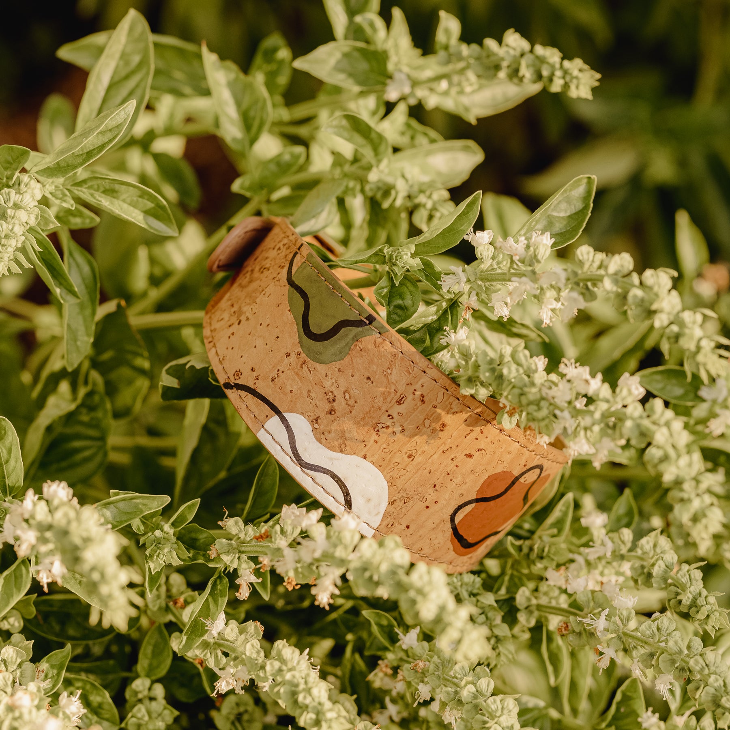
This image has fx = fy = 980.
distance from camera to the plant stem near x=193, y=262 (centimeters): 21
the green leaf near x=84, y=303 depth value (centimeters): 18
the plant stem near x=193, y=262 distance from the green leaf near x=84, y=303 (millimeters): 31
